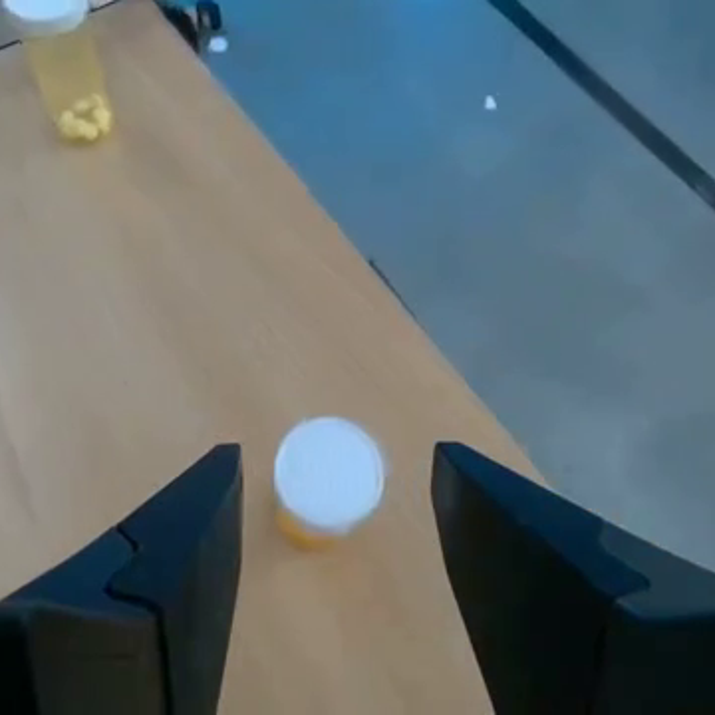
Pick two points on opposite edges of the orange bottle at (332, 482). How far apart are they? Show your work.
Physical size ~ 2.6 cm
Edges: (273, 482), (384, 482)
Size in the image = 384 - 273 = 111 px
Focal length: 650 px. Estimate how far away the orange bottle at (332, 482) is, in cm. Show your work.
Distance = focal length * physical size / size in the image = 650 * 2.6 / 111 = 15.2 cm
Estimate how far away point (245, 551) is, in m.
0.204
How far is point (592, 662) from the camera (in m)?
0.062
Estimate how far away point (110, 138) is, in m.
0.263
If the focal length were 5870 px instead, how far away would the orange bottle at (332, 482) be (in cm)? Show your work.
Distance = focal length * physical size / size in the image = 5870 * 2.6 / 111 = 137.5 cm
